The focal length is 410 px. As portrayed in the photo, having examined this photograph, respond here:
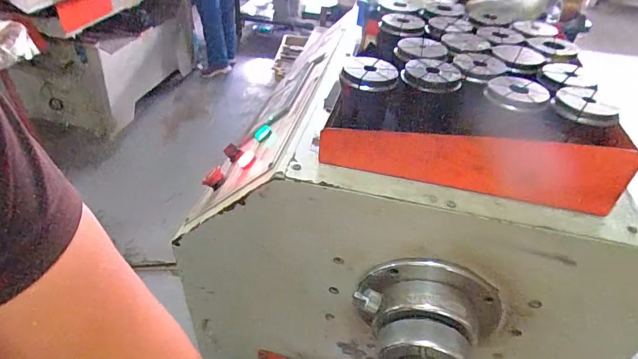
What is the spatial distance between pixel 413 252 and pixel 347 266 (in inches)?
3.83

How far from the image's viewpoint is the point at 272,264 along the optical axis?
61.0 centimetres

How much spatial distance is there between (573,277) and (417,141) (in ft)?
0.811

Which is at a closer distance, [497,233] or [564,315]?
[497,233]

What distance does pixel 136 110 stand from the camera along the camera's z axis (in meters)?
2.477

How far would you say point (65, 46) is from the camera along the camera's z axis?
7.127 ft

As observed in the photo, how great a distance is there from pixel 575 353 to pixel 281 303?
432 millimetres

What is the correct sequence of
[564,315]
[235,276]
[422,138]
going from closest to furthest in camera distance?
[422,138]
[564,315]
[235,276]

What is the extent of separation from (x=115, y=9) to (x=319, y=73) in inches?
78.69

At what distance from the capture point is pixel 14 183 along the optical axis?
0.214 meters

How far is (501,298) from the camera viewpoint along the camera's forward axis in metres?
0.529

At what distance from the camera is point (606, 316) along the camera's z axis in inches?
20.29

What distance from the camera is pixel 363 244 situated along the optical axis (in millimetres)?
537

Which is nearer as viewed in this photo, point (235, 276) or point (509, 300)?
point (509, 300)

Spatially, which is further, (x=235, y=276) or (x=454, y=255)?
(x=235, y=276)

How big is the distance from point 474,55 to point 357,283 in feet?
1.170

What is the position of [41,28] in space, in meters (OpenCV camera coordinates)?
(-1.439, -0.786, 2.127)

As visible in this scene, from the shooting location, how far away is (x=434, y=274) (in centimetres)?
52.8

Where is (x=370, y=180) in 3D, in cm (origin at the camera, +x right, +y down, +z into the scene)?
(6.3, 0.1, 50.0)

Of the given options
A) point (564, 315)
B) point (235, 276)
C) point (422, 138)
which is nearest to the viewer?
point (422, 138)

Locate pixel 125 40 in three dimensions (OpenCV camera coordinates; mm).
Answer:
(-1024, -736, 2169)

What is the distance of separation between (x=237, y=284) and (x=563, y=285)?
0.464 meters

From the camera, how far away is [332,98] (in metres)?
0.600
